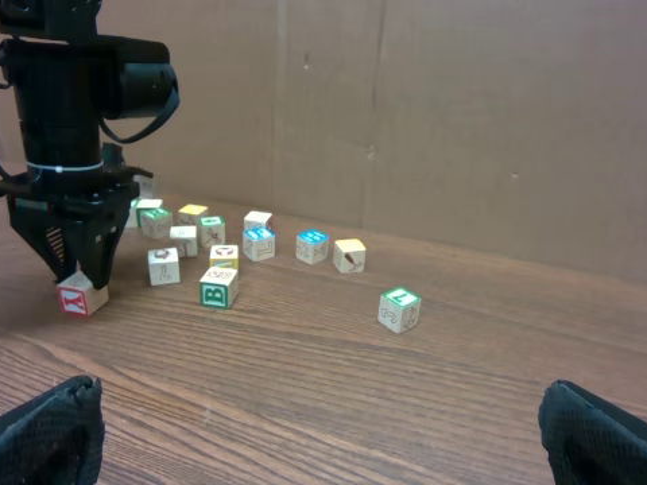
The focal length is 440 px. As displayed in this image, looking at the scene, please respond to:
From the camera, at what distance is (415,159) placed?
59.2cm

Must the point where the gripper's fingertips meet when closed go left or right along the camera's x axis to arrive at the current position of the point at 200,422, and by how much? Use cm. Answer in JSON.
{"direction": "left", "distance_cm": 9.1}

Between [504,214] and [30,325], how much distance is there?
553 mm

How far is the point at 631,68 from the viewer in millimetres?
470

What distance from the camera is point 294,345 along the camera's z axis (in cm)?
40.1

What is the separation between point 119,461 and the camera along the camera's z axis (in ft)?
0.935

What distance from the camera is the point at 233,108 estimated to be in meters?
0.661

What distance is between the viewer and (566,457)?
8.5 cm

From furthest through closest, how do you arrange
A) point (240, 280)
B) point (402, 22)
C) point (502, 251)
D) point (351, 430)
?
point (502, 251), point (402, 22), point (240, 280), point (351, 430)

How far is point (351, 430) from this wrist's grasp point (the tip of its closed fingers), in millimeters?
246

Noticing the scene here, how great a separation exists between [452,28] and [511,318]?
1.129 ft

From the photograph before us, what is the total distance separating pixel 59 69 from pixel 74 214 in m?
0.114

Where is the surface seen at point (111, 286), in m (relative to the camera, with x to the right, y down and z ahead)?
(-0.227, 0.047, 0.471)

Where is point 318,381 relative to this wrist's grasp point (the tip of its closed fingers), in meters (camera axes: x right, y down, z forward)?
(-0.005, 0.080, 0.265)

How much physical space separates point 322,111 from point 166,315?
349 mm

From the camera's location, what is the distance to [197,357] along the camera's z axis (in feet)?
1.244

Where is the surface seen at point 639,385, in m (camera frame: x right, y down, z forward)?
(0.278, 0.126, 0.376)

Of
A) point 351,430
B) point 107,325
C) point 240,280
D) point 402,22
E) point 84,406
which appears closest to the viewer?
point 84,406

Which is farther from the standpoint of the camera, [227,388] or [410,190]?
[410,190]

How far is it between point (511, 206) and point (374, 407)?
35.8cm

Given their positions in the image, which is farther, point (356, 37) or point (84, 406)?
point (356, 37)

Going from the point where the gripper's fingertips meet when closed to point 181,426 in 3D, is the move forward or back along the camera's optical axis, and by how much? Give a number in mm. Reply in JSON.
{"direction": "forward", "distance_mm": 218}

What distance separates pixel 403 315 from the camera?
41.6 cm

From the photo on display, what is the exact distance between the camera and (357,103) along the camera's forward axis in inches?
23.22

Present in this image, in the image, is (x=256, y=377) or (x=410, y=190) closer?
(x=256, y=377)

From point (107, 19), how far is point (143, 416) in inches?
25.31

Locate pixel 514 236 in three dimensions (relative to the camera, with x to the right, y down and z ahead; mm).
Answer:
(258, -8, 585)
